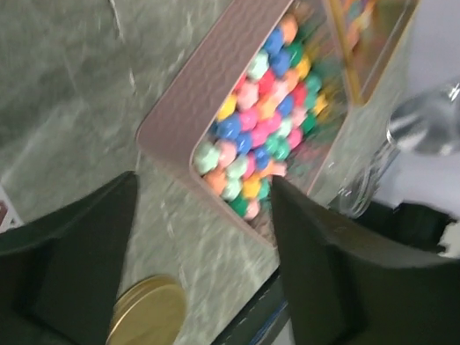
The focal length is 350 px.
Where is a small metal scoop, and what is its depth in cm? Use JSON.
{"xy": [451, 118], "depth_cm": 23.0}
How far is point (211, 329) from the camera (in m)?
0.367
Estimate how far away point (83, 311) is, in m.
0.091
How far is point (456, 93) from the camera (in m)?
0.224
